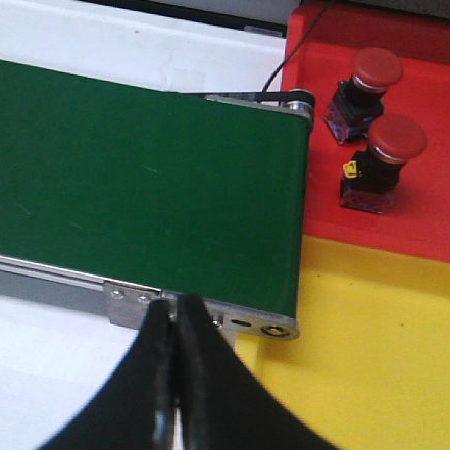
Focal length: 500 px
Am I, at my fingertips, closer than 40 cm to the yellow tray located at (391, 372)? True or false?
True

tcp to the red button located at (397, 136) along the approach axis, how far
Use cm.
23.7 cm

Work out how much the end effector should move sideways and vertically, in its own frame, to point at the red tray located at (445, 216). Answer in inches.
8.3 in right and 3.2 in down

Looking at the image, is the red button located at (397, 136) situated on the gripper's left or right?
Right

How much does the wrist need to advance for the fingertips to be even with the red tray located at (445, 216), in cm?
27.2 cm

